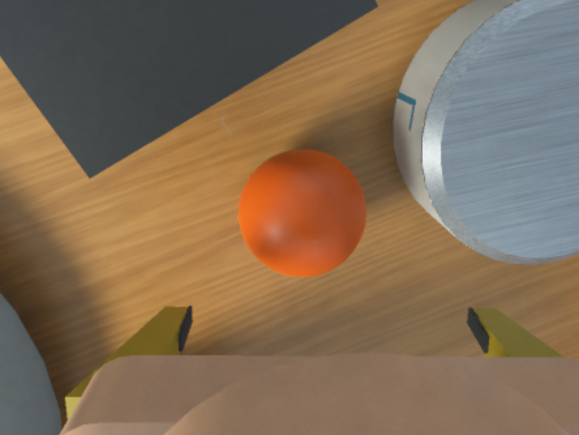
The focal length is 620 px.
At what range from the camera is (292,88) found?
0.201m

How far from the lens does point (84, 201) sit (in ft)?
0.662

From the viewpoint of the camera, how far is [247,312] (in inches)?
8.89

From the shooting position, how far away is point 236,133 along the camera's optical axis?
0.203 meters

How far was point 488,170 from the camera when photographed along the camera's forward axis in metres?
0.184

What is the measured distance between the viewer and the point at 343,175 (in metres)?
0.183

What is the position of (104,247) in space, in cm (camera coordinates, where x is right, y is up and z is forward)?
(-6.2, -1.0, 20.8)

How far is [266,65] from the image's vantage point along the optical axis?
0.166 meters

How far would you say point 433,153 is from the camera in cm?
18.1

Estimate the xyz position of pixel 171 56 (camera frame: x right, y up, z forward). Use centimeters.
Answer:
(-3.1, 4.2, 16.1)
